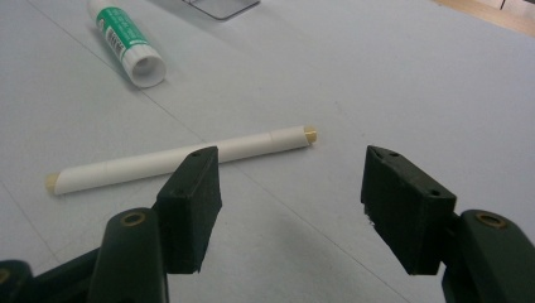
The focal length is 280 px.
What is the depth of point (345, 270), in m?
0.131
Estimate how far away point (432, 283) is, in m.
0.130
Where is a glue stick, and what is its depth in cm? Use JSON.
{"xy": [144, 66], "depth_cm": 18.1}
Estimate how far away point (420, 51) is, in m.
0.242
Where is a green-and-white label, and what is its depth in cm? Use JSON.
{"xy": [123, 34], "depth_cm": 18.8}
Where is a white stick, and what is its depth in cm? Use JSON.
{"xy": [95, 174], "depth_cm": 14.0}
